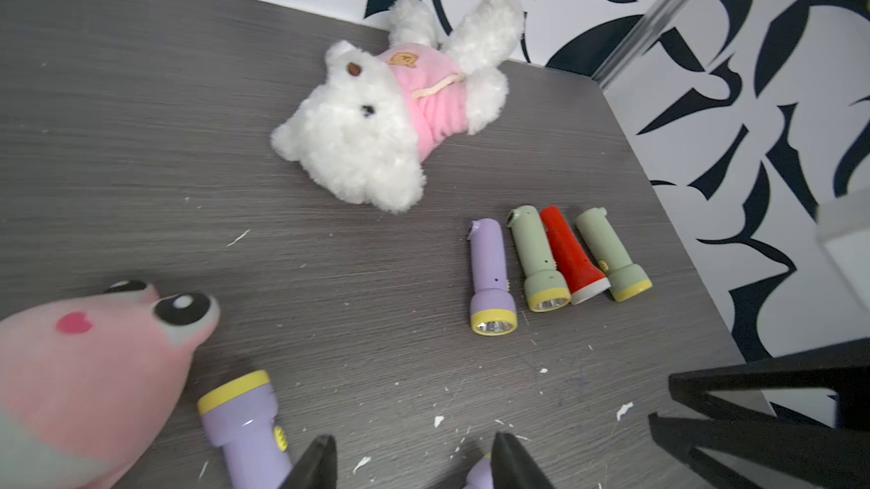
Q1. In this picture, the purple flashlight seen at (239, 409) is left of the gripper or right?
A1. left

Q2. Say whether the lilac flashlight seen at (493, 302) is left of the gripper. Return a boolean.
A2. false

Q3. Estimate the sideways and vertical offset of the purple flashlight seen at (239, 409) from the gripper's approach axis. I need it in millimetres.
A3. left by 114 mm, then down by 89 mm

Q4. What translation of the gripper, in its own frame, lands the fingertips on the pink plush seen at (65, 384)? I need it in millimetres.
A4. left by 164 mm, then down by 29 mm, then forward by 54 mm

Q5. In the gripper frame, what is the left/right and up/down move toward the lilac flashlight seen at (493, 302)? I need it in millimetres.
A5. right by 82 mm, then down by 84 mm

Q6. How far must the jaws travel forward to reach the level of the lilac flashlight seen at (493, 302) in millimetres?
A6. 208 mm

